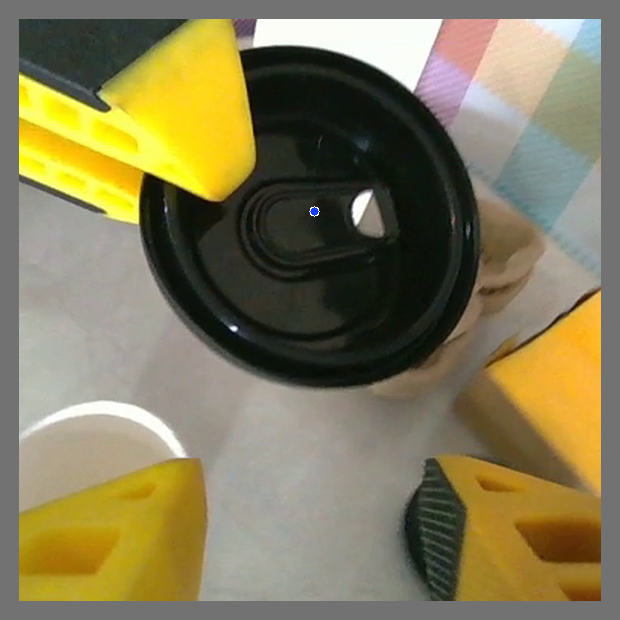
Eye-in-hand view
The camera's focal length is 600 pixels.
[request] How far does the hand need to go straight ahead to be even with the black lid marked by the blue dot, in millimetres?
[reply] about 86mm
